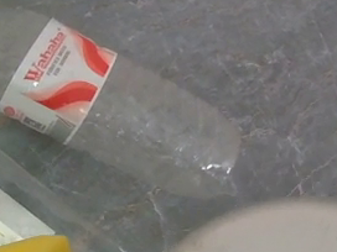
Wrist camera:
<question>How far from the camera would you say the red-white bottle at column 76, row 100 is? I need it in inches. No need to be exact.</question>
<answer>12 in.</answer>
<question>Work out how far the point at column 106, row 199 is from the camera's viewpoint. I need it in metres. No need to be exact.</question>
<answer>0.36 m.</answer>
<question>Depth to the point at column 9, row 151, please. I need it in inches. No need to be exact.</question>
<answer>13 in.</answer>
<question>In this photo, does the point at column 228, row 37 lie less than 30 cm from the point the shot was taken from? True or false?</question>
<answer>False.</answer>
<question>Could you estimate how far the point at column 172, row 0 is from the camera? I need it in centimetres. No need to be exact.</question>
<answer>43 cm.</answer>
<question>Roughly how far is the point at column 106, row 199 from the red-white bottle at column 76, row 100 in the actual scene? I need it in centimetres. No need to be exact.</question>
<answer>8 cm.</answer>
